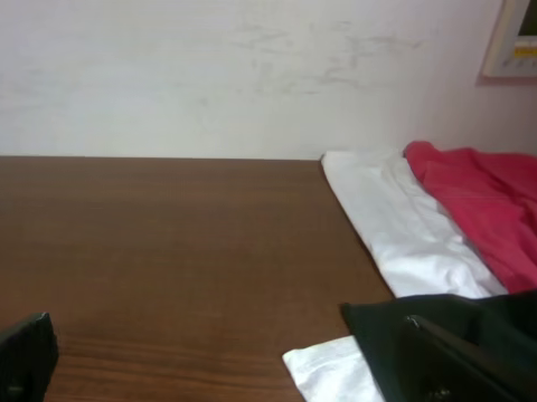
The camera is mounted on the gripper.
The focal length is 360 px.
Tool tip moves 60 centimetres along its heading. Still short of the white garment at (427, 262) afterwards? No.
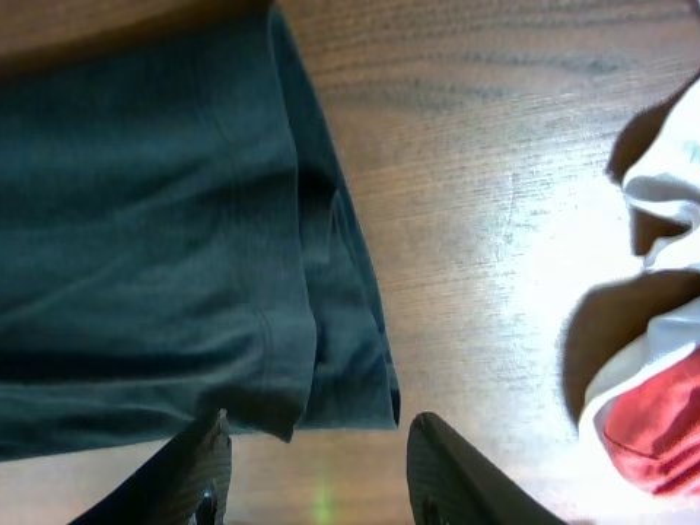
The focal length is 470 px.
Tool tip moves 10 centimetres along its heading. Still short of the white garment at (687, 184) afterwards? No.
